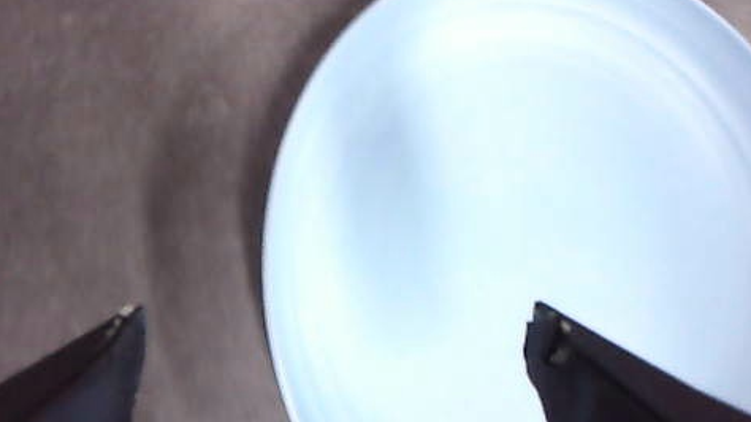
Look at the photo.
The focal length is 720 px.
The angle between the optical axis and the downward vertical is 21°.
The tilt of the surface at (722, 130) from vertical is 65°.
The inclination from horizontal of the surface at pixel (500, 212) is 2°.
